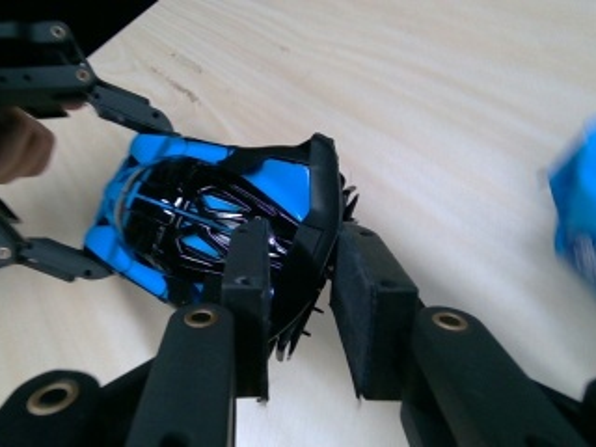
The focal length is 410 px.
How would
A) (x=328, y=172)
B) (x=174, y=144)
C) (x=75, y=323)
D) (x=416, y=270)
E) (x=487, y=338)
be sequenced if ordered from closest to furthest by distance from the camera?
(x=487, y=338) < (x=328, y=172) < (x=174, y=144) < (x=416, y=270) < (x=75, y=323)

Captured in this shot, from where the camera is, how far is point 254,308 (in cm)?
7.2

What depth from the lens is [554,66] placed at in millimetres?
248

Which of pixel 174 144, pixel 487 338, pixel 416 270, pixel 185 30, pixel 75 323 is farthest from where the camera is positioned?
pixel 185 30

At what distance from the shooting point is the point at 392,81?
279mm

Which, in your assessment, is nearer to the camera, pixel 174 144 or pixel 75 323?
pixel 174 144

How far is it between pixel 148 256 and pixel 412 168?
15.6cm

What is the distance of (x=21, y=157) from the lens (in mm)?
209

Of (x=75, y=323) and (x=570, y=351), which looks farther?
(x=75, y=323)

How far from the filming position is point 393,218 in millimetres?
226

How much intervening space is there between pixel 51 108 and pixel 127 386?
0.570 feet

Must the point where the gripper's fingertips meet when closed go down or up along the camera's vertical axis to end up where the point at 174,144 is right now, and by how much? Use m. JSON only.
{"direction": "up", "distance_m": 0.040}

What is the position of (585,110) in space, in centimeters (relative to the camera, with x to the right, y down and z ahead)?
(15.1, -5.9, 22.7)

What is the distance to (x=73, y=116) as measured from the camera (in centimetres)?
38.5

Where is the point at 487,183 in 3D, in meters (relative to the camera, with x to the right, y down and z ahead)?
(0.098, -0.021, 0.221)

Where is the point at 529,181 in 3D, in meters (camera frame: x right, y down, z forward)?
(0.116, -0.021, 0.215)

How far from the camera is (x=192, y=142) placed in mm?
164

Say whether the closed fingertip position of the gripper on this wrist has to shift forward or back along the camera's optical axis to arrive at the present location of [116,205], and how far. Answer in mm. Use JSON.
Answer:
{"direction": "forward", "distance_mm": 52}

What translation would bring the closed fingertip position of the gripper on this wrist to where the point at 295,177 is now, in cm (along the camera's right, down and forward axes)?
(0.1, -2.0, 1.0)

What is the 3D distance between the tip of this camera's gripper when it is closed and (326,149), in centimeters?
2.8

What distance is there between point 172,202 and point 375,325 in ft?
0.335

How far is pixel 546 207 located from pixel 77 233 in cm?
30.1

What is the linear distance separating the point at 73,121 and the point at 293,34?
8.97 inches

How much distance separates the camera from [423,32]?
0.295 metres

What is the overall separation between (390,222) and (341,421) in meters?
0.103

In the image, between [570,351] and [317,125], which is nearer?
[570,351]

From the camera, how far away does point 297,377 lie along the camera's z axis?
196 millimetres
